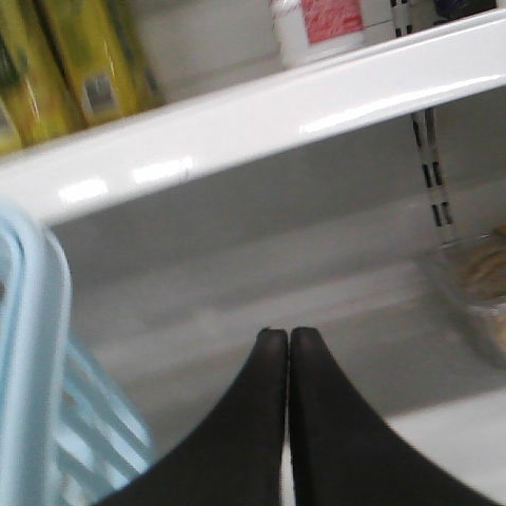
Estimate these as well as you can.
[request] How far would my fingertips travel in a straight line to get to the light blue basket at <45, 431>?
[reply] It's 8.7 centimetres.
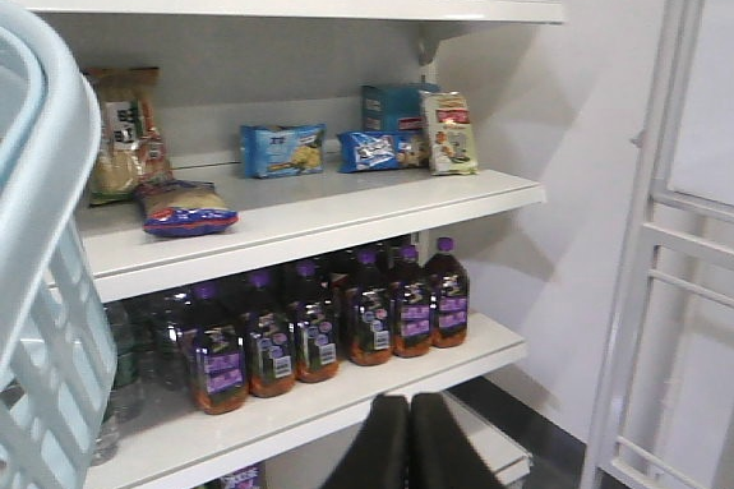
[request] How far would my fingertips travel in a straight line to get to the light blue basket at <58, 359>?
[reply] It's 15.8 centimetres.
